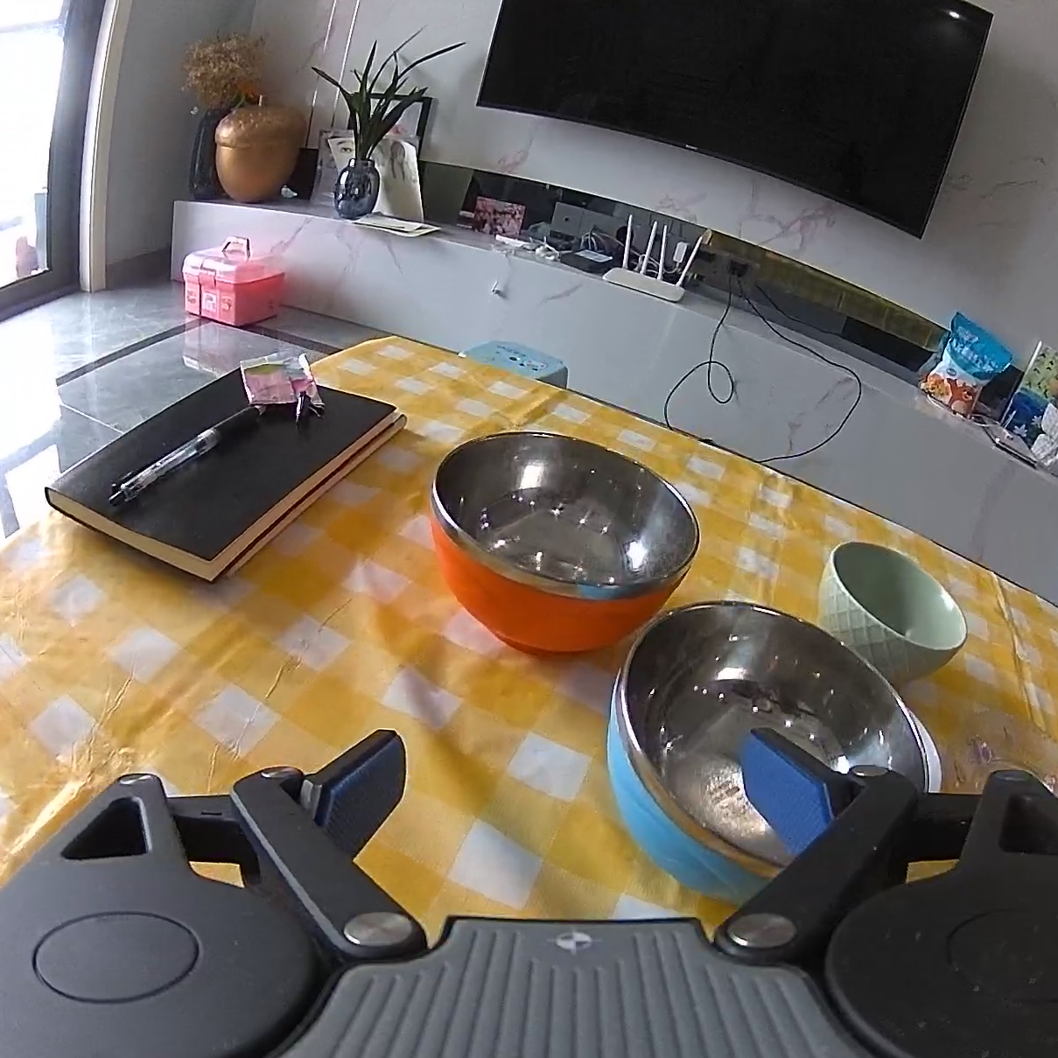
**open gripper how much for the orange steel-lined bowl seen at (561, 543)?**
Probably around 0.119 meters.

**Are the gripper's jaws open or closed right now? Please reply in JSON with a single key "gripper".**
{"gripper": "open"}

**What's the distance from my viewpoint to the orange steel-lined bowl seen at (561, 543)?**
It's about 0.330 meters away.

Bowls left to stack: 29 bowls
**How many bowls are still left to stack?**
29 bowls

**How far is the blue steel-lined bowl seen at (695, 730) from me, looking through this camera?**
Looks like 0.251 meters.

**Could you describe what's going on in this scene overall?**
A gripper is held over a table with a yellow and white checked cloth, where a few bowls and a dark notebook are laid out. Behind it is a living room with a large wall-mounted TV above a long ledge holding a plant, a router and various odds and ends. A pink case sits on the shiny floor to the left.

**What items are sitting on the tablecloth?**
Three bowls or cups, a notebook, a pen and a small packet

